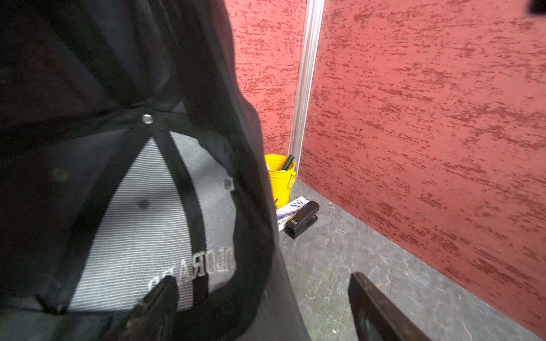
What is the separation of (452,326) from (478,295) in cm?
16.3

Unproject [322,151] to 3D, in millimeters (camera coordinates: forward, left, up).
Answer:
(698, -161, 58)

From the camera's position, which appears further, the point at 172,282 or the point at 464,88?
the point at 464,88

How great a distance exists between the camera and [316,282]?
1.333ft

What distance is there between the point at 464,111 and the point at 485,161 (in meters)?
0.095

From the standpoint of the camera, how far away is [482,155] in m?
0.408

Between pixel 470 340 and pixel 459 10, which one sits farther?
pixel 459 10

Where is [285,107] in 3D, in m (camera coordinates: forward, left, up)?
(0.680, -0.040, 0.193)

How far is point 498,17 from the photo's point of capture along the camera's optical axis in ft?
1.163

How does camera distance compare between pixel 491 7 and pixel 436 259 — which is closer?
pixel 491 7

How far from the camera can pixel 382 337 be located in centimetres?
7.3

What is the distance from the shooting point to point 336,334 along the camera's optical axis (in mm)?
336

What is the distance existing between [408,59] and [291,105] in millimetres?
330

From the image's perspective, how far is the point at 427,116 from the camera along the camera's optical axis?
45.7cm

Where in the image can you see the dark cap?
[147,207]

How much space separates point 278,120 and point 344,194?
302 mm

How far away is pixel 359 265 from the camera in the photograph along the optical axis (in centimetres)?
44.9

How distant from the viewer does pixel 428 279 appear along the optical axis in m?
0.441
